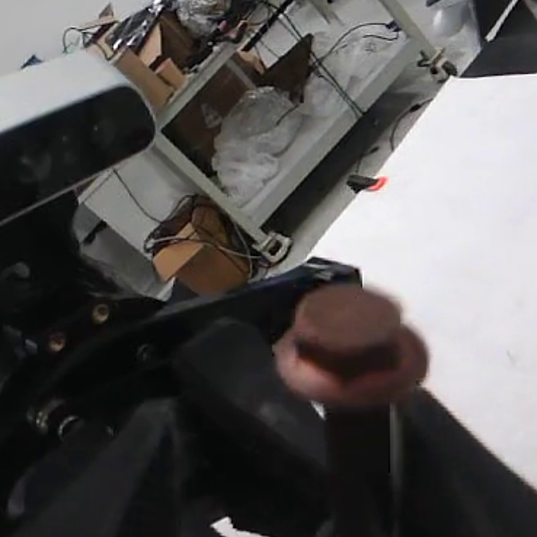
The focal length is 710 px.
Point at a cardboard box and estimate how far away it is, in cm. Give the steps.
Position in the image: (192, 259)
Edges: (165, 278), (227, 240)
Size in the image = sqrt((227 - 165)**2 + (278 - 240)**2) = 73 px
Actual size ~ 26.7 cm
Depth = focal length * actual size / size in the image = 710 * 26.7 / 73 = 259.7 cm
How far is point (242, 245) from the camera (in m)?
2.700
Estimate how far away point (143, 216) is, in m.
2.973
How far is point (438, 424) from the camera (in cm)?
9.0
